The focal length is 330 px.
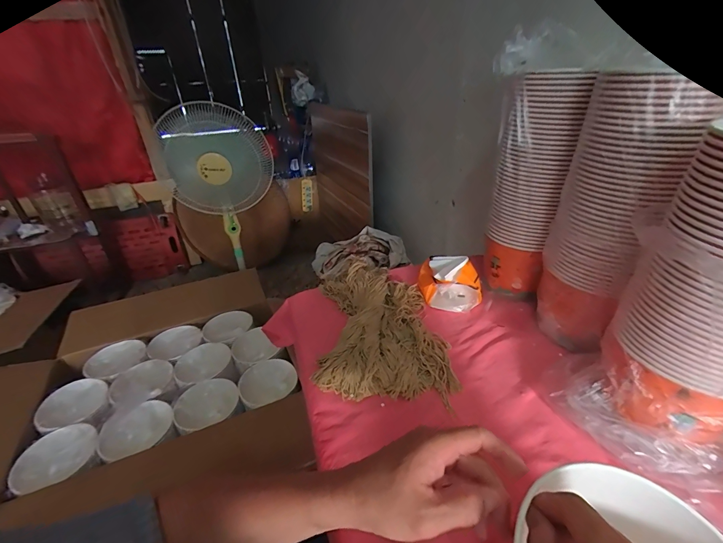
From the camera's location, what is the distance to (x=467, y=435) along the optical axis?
0.28m

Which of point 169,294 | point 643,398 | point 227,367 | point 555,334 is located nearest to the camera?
point 643,398

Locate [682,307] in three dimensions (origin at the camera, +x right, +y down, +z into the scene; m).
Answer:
(0.339, 0.038, 0.349)

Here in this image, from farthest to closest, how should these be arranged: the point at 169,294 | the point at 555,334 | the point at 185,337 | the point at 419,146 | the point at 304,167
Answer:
the point at 304,167 > the point at 419,146 > the point at 169,294 > the point at 185,337 > the point at 555,334

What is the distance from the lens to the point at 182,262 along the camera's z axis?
7.908ft

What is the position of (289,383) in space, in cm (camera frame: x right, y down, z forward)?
(-22.0, 34.3, 101.5)

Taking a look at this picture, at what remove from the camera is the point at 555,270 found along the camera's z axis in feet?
1.81

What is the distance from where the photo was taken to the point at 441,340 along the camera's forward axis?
0.61 meters

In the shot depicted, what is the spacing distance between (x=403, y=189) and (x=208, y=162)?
95.4 cm

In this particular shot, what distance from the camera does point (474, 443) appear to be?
277 mm

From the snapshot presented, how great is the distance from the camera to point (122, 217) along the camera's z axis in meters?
2.13

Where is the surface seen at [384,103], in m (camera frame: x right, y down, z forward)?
(0.100, -0.718, 1.416)

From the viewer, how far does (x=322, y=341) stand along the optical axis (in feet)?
2.70

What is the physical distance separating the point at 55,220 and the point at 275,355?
1645 millimetres

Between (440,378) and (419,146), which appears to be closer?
(440,378)

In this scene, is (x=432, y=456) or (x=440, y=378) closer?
(x=432, y=456)

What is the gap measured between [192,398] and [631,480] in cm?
97.7

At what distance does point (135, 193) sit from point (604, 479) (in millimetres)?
2574

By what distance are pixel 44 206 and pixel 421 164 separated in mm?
1944

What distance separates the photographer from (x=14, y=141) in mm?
1488

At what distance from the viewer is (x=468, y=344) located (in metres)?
0.62

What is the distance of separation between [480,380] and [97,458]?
90.1 centimetres

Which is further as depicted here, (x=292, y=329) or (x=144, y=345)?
(x=144, y=345)
